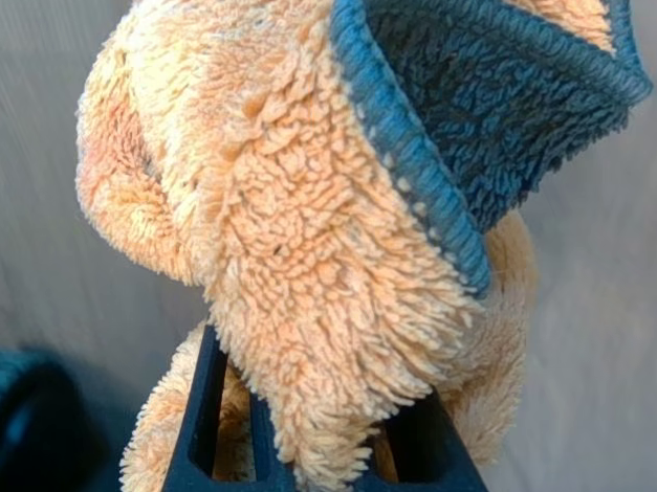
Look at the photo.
Say the depth of the surface at column 41, row 141. Give it in inches. Answer: 17.1 inches.
What is the range offset of the surface at column 70, row 330 behind the surface at column 67, row 86, in inches? Answer: 4.5 inches.
Determine whether the surface at column 158, row 311 is located at a distance greater than 8 inches from the camera. Answer: Yes.
13 inches — is the surface at column 528, row 422 closer than that to the camera? Answer: No.
Find the distance between the surface at column 156, row 343 and the camera. Give it in inches. Answer: 20.1 inches.
